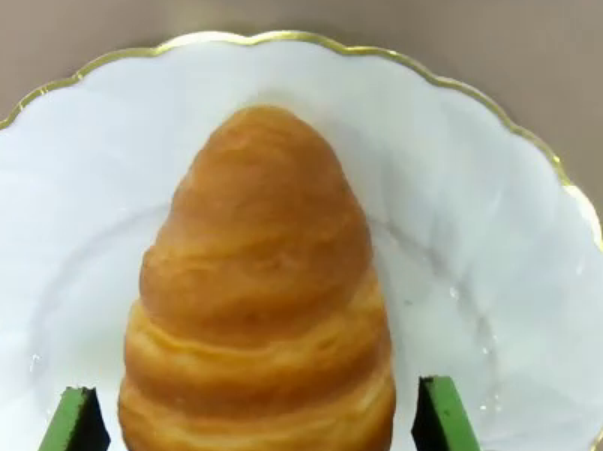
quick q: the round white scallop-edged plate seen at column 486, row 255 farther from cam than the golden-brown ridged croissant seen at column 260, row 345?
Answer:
Yes
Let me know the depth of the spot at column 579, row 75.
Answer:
11.9 cm
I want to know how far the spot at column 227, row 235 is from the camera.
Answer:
10.2 cm
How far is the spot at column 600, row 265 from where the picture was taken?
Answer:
12.9 cm
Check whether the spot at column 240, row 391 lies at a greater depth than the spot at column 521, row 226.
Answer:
No
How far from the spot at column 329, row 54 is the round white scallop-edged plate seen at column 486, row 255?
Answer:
6.3 cm
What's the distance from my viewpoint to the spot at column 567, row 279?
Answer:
13.2 cm
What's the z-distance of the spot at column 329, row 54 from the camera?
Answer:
11.8 cm
